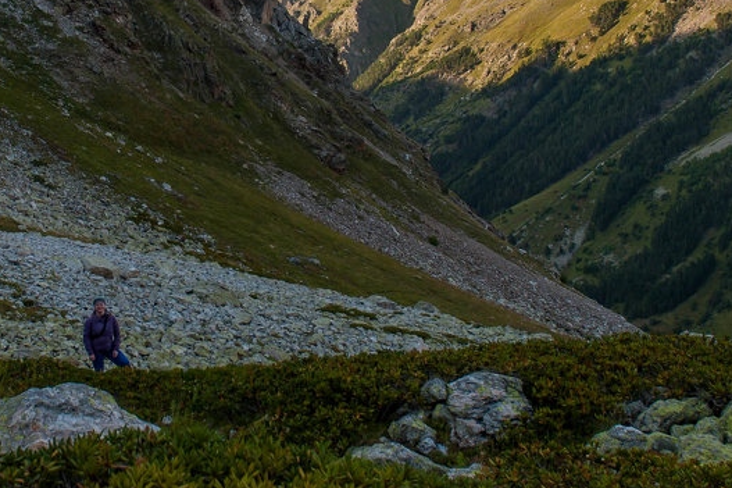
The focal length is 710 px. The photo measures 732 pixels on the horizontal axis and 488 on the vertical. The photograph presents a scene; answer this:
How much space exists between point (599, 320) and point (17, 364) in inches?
2829

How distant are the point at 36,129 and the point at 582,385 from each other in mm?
50819

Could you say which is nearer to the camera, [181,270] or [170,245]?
[181,270]

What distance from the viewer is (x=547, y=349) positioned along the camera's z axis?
63.7 feet

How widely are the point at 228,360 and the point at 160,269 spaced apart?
12.6 m

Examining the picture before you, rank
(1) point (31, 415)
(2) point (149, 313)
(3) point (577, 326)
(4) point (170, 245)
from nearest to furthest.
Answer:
(1) point (31, 415) < (2) point (149, 313) < (4) point (170, 245) < (3) point (577, 326)

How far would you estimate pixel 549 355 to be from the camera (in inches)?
732

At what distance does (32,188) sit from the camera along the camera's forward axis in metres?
47.1

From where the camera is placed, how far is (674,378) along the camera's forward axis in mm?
17062

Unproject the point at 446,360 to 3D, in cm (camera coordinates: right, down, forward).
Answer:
(160, 252, 1756)

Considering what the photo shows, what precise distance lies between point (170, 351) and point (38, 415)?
13010 mm

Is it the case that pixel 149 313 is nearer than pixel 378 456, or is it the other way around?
pixel 378 456

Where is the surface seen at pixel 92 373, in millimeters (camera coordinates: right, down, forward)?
(-6454, 3007, 16256)

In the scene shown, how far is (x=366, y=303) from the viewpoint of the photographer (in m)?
48.2

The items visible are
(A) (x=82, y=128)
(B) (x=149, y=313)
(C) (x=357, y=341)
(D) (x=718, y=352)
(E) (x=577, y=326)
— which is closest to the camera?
(D) (x=718, y=352)

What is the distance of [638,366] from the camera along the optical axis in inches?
698

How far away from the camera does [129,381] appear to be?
16.1 m

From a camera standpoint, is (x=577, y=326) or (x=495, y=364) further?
(x=577, y=326)

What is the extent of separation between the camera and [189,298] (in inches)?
1245

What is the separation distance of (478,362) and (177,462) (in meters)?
10.0

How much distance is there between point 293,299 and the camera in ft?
132

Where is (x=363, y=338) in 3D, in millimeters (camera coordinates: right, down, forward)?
(-510, 4192, 34884)

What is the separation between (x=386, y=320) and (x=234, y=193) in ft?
86.6
